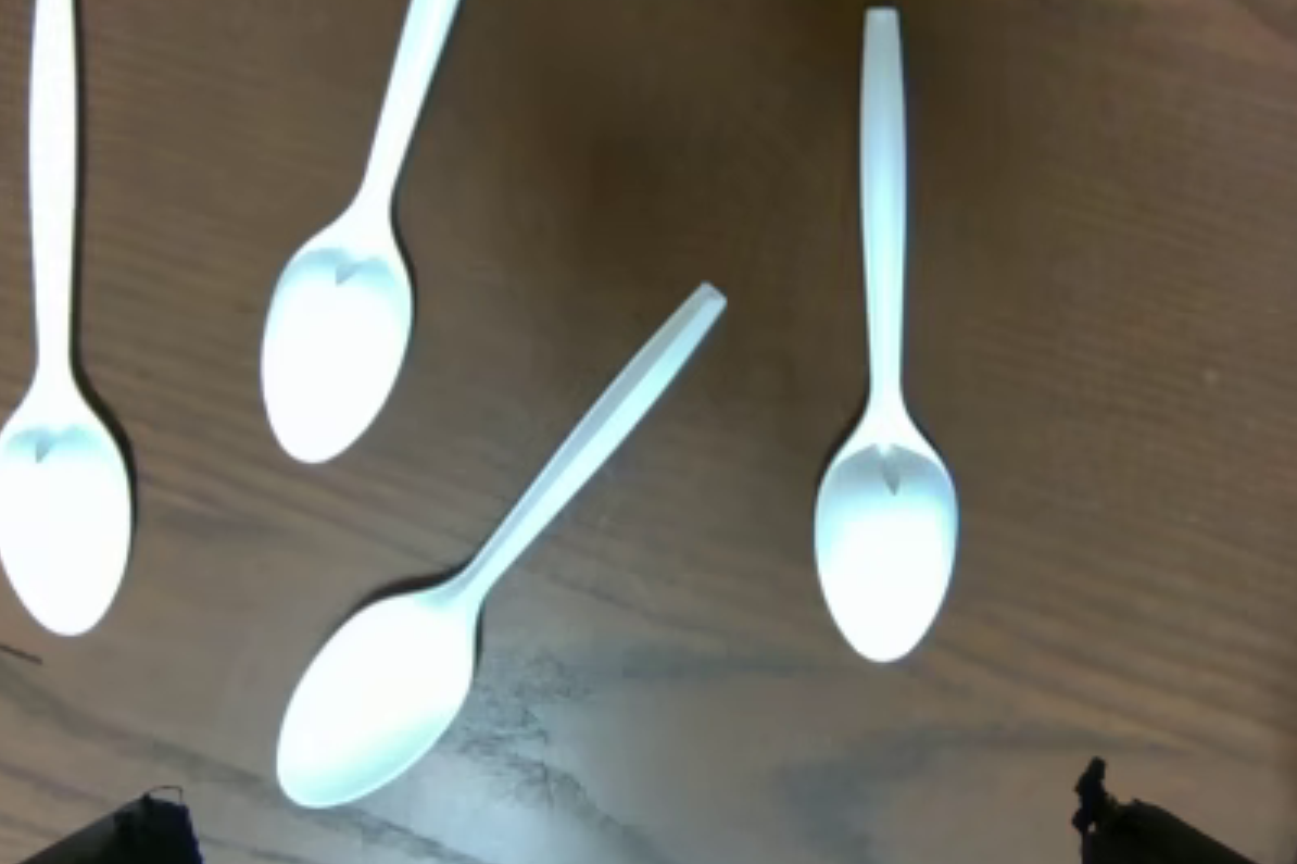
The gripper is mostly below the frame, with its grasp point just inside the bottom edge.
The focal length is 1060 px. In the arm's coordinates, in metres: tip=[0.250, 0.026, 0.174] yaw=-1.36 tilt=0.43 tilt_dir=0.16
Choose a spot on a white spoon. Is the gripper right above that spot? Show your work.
White spoon: pixel (337, 337)
Where the gripper would land: (609, 591)
Error right in the picture ≈ -0.072 m
Error up in the picture ≈ 0.066 m
Picture right, in the arm's axes = (cos(yaw), sin(yaw)) = (cos(-1.36), sin(-1.36)) = (0.209, -0.978)
Picture up, in the arm's axes = (-sin(yaw), cos(yaw)) = (0.978, 0.209)
Move = error right × picture right + error up × picture up = -0.072 × (0.209, -0.978) + 0.066 × (0.978, 0.209) = (0.050, 0.084) m
New position = tip + move = (0.250, 0.026) + (0.050, 0.084) = (0.300, 0.110) m
Distance to move = √(0.050² + 0.084²) = 0.098 m
Lined up (within 0.02 m)? 0.098 ≥ 0.02, so no
